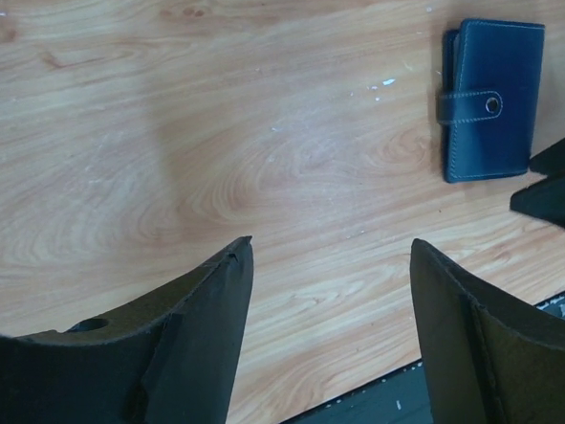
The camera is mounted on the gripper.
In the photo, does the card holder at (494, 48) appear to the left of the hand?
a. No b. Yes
a. No
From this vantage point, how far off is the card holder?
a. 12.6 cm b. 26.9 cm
b. 26.9 cm
